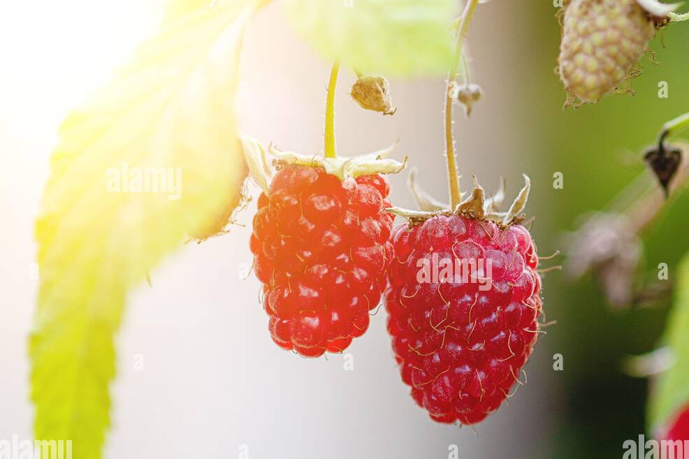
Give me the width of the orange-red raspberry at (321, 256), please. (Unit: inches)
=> Close to 0.7 in.
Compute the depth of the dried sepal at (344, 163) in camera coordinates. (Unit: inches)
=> Close to 6.7 in.
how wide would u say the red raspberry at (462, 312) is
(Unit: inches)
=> I'd put it at 0.8 in.
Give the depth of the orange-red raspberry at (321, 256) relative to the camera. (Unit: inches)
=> Close to 6.7 in.
